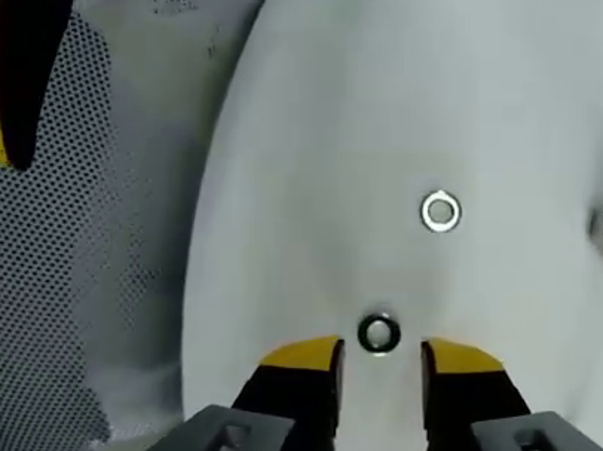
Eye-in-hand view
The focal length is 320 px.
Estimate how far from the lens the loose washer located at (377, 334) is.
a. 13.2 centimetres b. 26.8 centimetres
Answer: a. 13.2 centimetres
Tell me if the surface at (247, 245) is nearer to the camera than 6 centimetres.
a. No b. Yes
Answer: a. No
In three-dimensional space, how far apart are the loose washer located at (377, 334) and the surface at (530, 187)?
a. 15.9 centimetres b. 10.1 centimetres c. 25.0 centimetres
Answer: b. 10.1 centimetres
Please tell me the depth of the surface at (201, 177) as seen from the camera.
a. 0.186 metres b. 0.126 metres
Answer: a. 0.186 metres
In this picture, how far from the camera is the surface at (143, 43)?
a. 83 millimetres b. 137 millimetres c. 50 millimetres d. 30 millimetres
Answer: b. 137 millimetres
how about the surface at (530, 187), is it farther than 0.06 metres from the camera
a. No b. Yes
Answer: b. Yes
